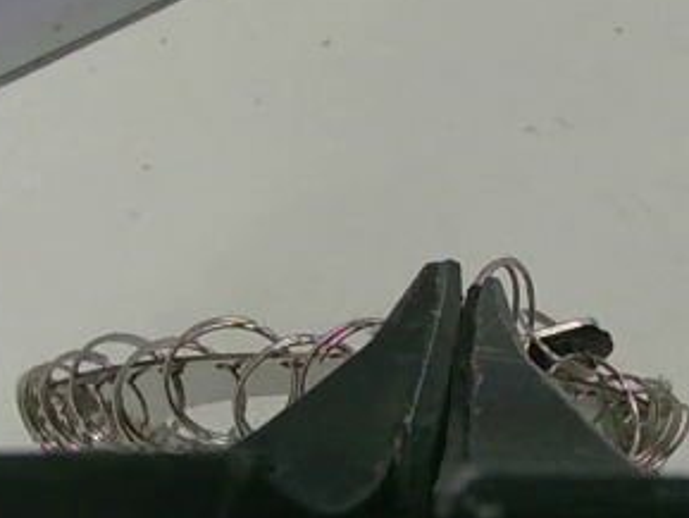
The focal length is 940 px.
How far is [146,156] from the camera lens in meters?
0.414

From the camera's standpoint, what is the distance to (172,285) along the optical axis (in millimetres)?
380

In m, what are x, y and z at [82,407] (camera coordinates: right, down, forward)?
(-0.091, 0.051, 0.353)

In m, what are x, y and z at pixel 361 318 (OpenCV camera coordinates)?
(0.007, 0.023, 0.371)

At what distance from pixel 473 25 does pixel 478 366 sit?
395 mm

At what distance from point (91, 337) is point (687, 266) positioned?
0.802 ft

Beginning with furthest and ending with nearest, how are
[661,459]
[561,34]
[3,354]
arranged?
1. [561,34]
2. [3,354]
3. [661,459]

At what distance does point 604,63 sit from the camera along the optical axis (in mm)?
461

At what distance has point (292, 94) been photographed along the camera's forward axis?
1.434 feet

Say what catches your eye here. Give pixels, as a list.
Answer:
- wavy silvery keyring (163, 375)
- dark-headed key (575, 337)

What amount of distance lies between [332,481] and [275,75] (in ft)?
1.265

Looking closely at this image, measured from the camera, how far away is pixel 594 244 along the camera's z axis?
40.0 centimetres

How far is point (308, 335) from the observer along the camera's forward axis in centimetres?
36.2

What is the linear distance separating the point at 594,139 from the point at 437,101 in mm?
77

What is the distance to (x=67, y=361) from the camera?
1.183 ft

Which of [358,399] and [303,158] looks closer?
[358,399]

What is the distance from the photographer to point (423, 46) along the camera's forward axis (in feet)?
1.506

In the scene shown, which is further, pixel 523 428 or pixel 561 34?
pixel 561 34
